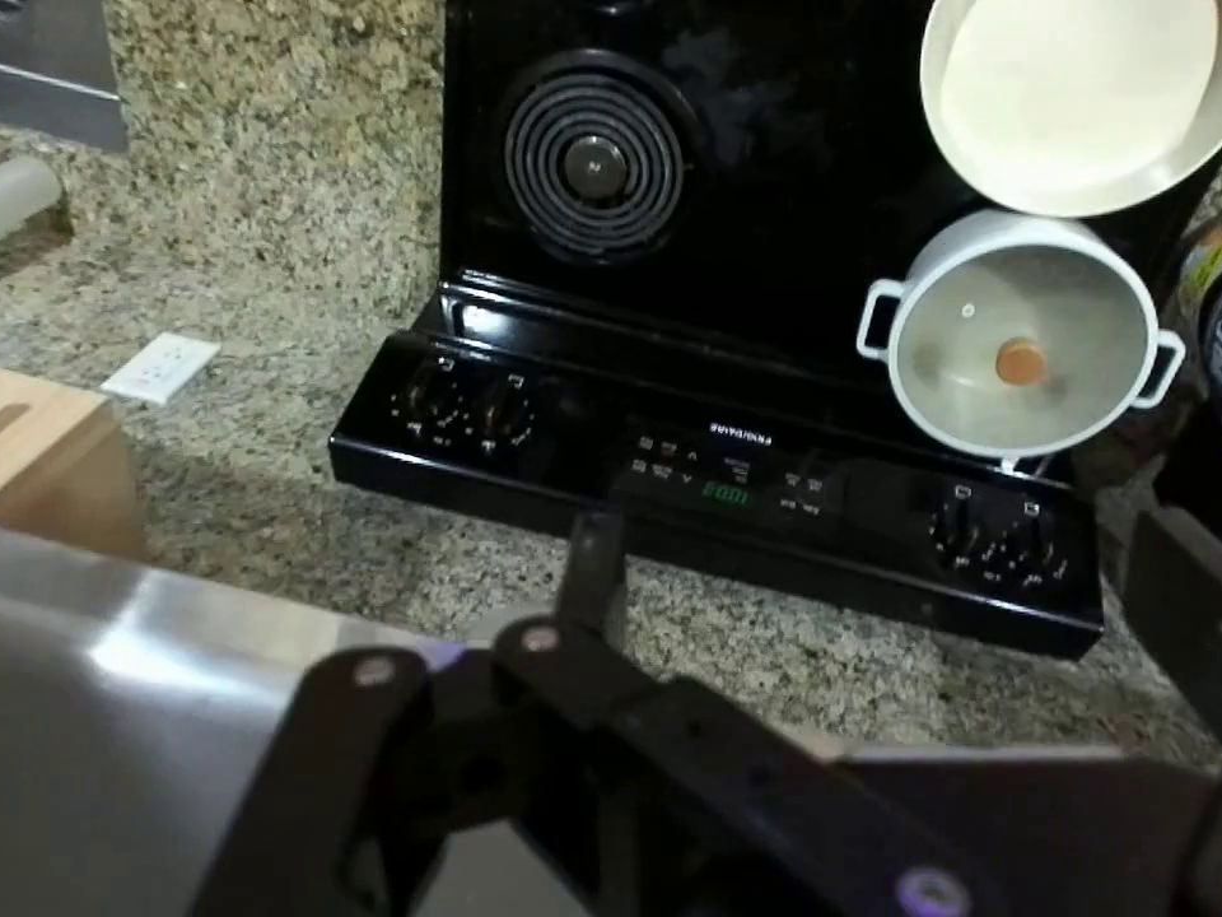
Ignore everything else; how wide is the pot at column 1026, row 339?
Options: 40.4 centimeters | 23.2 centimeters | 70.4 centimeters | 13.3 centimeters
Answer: 23.2 centimeters
